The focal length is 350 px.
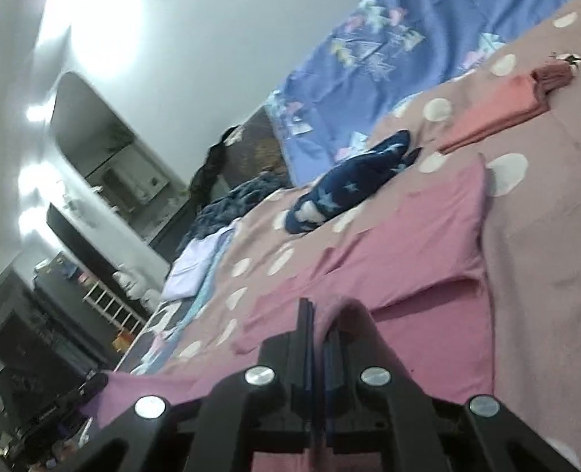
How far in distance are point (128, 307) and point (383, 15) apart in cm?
429.8

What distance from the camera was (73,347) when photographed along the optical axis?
4.47 m

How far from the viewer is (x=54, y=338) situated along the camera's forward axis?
4568 mm

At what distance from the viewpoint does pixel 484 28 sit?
2.741 ft

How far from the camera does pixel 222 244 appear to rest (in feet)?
3.98

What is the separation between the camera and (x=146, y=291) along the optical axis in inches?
135.29

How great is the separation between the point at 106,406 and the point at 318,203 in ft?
1.88

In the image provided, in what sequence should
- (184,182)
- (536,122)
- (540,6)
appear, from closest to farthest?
1. (536,122)
2. (540,6)
3. (184,182)

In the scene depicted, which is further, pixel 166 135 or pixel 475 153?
pixel 166 135

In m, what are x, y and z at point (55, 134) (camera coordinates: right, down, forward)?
(-2.391, -0.973, 2.859)

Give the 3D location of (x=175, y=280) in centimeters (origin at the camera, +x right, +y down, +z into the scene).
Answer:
(-43.3, 16.9, 127.4)

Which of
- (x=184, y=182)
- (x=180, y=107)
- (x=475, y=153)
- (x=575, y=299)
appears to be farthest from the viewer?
(x=184, y=182)

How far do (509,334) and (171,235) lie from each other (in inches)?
139.50

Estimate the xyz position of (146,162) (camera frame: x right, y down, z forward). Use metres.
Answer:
(-1.835, -0.908, 4.141)

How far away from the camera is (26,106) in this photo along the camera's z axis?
2213mm

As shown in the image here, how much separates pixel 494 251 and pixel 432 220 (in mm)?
121

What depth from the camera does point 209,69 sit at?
5.459 ft

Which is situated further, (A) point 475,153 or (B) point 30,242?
(B) point 30,242

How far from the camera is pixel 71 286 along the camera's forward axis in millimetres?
4121

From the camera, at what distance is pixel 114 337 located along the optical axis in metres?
4.18

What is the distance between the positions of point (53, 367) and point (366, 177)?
19.158 ft

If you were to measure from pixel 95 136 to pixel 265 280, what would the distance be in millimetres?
3799

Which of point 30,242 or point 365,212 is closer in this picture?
point 365,212
